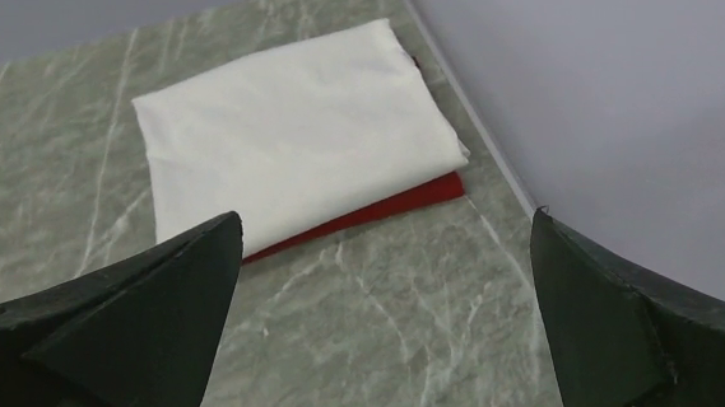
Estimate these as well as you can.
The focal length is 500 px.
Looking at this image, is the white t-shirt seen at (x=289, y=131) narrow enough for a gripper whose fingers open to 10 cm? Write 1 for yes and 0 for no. 0
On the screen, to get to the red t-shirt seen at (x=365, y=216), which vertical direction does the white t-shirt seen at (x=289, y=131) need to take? Down
